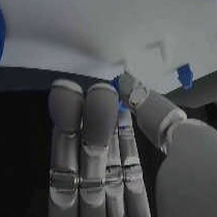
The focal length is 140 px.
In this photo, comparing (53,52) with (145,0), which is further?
(53,52)

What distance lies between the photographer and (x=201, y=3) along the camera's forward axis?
81 mm

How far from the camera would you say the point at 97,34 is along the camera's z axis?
109mm

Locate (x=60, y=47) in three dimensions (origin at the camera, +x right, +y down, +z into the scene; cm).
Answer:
(-4.0, -4.0, 11.3)

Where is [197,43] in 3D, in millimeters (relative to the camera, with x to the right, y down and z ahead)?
(90, -61, 128)

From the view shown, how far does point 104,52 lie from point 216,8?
0.329ft

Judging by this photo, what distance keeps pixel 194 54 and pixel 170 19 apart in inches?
2.82

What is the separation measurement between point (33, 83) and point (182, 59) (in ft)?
0.582

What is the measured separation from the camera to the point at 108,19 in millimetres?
97

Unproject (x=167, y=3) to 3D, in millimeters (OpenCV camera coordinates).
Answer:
(37, -61, 85)

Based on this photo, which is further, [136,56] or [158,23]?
[136,56]

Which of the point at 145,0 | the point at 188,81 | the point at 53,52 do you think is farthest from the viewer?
the point at 188,81

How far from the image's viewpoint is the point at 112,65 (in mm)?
153

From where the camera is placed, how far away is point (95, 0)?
8.1cm

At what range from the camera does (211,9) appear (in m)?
0.084

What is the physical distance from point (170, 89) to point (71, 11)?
0.229 m

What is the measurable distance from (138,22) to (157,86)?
0.147 meters

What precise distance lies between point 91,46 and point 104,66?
0.035m

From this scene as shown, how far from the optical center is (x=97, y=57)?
135 millimetres

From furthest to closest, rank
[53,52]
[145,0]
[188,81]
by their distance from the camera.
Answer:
[188,81], [53,52], [145,0]

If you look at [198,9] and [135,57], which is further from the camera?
[135,57]

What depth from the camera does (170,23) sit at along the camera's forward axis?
10.3 centimetres

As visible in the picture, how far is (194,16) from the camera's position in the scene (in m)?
0.094
